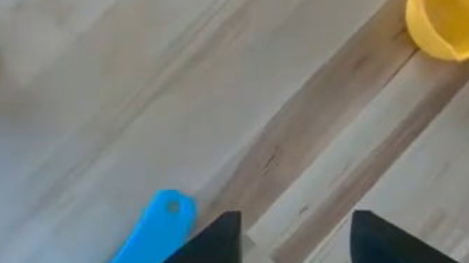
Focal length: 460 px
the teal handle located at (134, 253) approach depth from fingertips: 15.3 centimetres
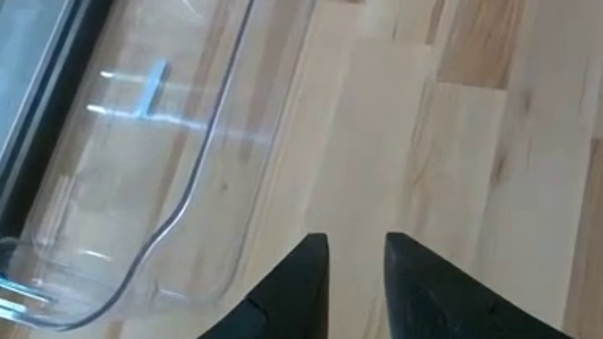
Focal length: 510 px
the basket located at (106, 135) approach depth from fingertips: 22.5 centimetres
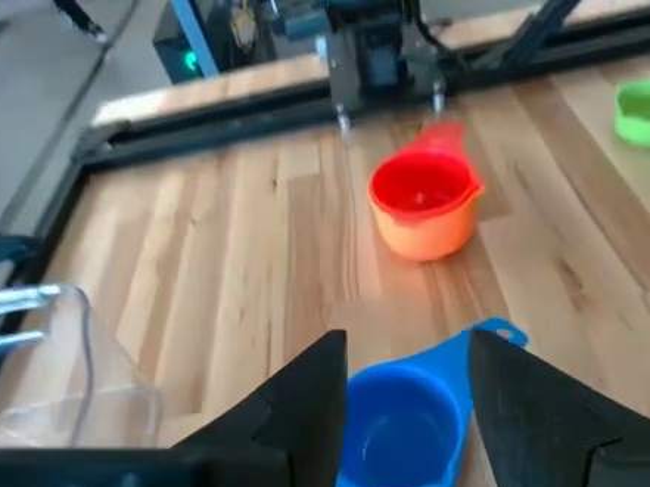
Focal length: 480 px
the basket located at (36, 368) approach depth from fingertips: 23.6 centimetres
